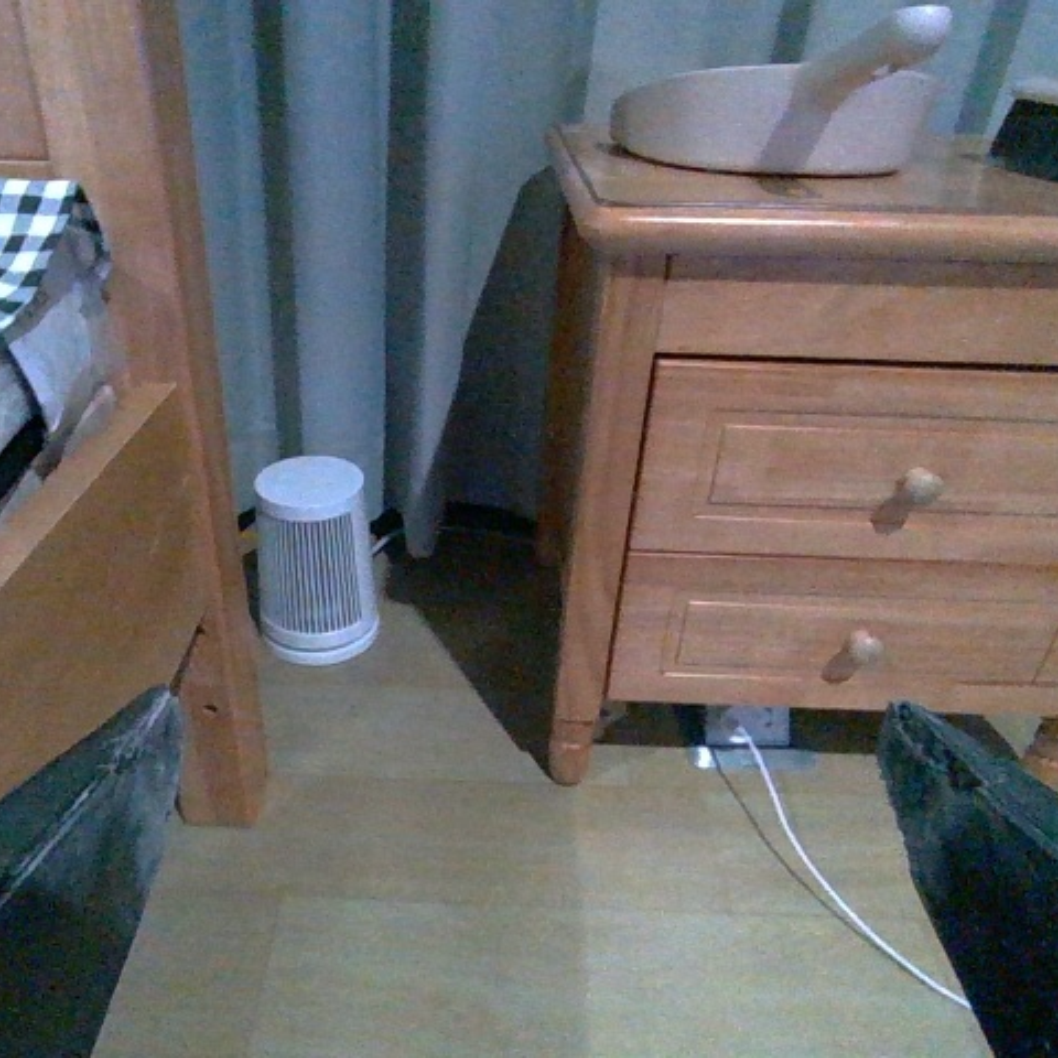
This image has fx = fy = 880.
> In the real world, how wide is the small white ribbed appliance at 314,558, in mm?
116mm
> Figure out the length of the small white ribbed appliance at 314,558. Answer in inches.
8.6in
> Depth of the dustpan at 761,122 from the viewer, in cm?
59.2cm
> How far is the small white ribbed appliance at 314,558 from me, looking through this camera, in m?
0.867m
